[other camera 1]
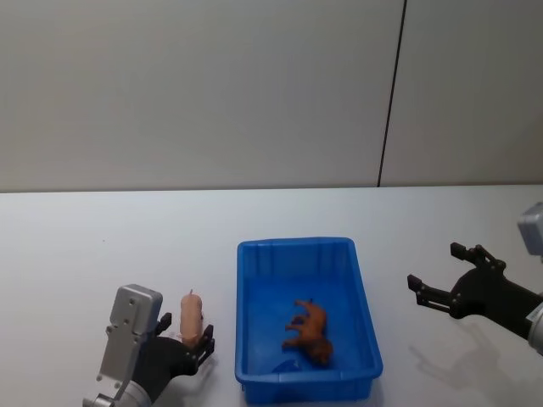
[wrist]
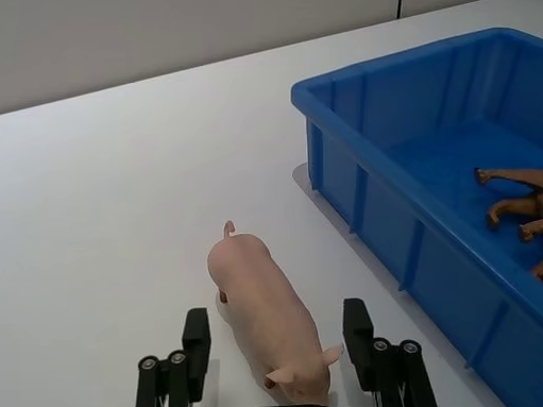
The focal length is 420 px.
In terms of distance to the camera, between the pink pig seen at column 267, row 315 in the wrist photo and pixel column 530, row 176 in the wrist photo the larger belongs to pixel column 530, row 176 in the wrist photo.
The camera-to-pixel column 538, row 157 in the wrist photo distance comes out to 29 centimetres.
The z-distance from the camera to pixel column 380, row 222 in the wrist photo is 22 centimetres.
